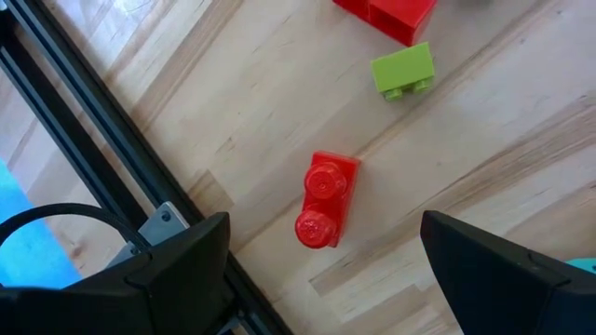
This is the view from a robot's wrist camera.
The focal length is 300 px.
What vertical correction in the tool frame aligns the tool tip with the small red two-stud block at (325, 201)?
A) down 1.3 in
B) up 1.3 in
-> A
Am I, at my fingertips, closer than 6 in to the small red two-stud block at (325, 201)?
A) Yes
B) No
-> A
